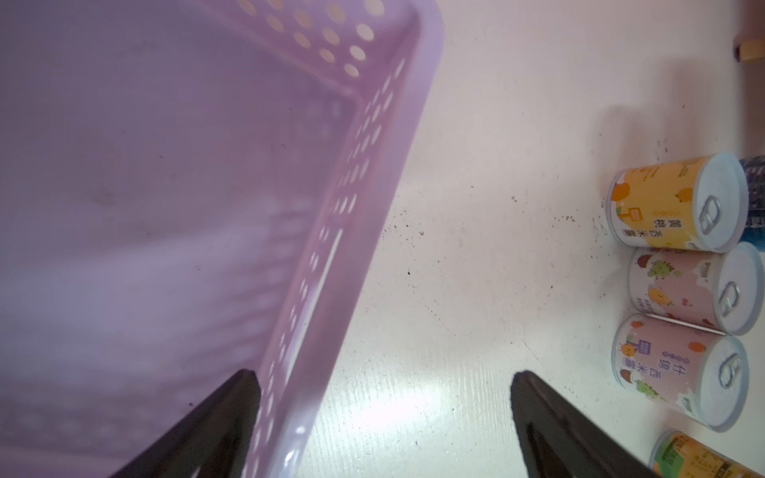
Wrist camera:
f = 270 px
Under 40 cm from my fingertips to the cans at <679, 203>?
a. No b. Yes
b. Yes

